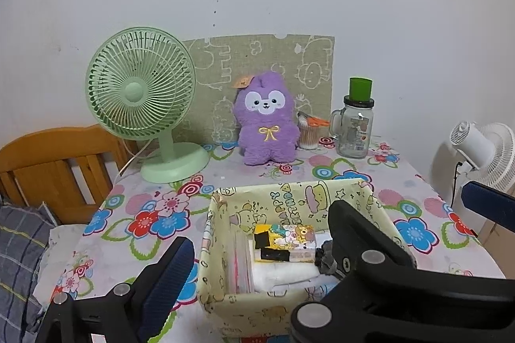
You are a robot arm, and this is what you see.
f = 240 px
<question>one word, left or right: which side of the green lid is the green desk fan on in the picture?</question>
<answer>left</answer>
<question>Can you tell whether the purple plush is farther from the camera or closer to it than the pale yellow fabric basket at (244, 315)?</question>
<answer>farther</answer>
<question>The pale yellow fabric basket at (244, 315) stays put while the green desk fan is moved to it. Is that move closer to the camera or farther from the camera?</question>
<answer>closer</answer>
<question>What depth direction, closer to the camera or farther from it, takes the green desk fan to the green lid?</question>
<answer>farther</answer>
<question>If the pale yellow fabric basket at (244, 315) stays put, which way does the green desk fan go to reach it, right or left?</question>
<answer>right</answer>
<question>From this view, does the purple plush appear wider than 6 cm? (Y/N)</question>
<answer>Y</answer>
